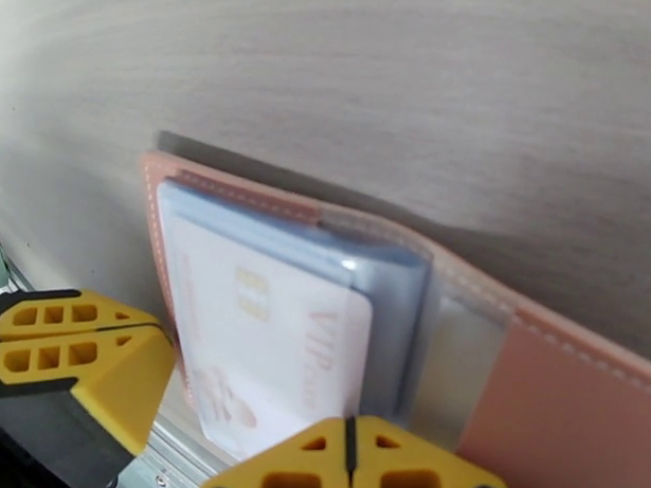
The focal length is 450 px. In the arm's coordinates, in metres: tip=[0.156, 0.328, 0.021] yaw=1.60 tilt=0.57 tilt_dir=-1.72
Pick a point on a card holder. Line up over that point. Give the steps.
Card holder: at (602, 443)
Where the gripper would land: (395, 405)
Error right in the picture ≈ 0.047 m
Error up in the picture ≈ 0.019 m, ignoring height (the point only appears below the landing spot because of the viewpoint)
Picture right, in the arm's axes = (cos(yaw), sin(yaw)) = (cos(1.60), sin(1.60)) = (-0.029, 1.000)
Picture up, in the arm's axes = (-sin(yaw), cos(yaw)) = (-1.000, -0.029)
Move = error right · picture right + error up · picture up = 0.047 · (-0.029, 1.000) + 0.019 · (-1.000, -0.029) = (-0.020, 0.046) m
New position = tip + move = (0.156, 0.328) + (-0.020, 0.046) = (0.136, 0.374) m
Distance to move = √((-0.020)² + 0.046²) = 0.050 m
Lined up before moving (within 0.02 m)? 0.050 ≥ 0.02, so no
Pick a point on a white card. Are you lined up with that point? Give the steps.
White card: at (273, 336)
Where the gripper would land: (395, 405)
Error right in the picture ≈ -0.023 m
Error up in the picture ≈ 0.022 m
Picture right, in the arm's axes = (cos(yaw), sin(yaw)) = (cos(1.60), sin(1.60)) = (-0.029, 1.000)
Picture up, in the arm's axes = (-sin(yaw), cos(yaw)) = (-1.000, -0.029)
Move = error right · picture right + error up · picture up = -0.023 · (-0.029, 1.000) + 0.022 · (-1.000, -0.029) = (-0.021, -0.024) m
New position = tip + move = (0.156, 0.328) + (-0.021, -0.024) = (0.135, 0.304) m
Distance to move = √((-0.021)² + (-0.024)²) = 0.032 m
Lined up (within 0.02 m)? 0.032 ≥ 0.02, so no
